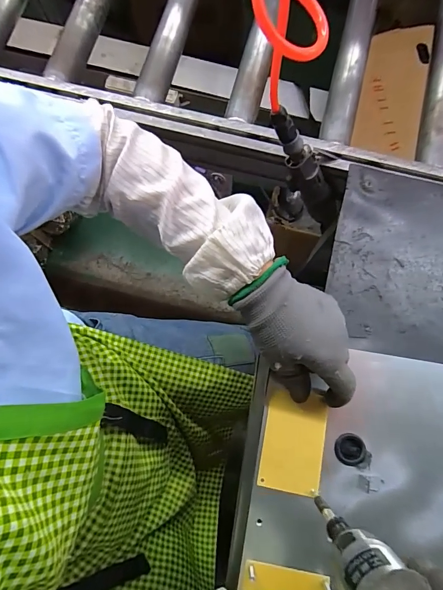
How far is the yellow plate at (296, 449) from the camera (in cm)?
34.9
